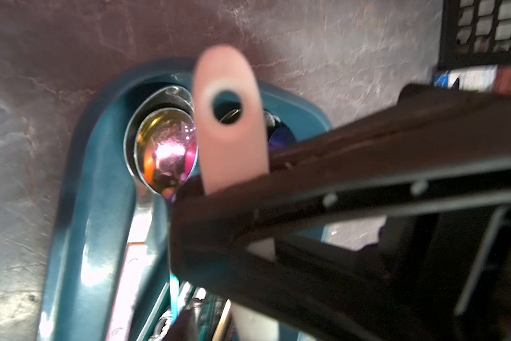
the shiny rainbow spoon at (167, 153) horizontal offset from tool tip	2.2 inches to the left
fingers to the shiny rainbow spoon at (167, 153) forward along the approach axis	3.6 inches
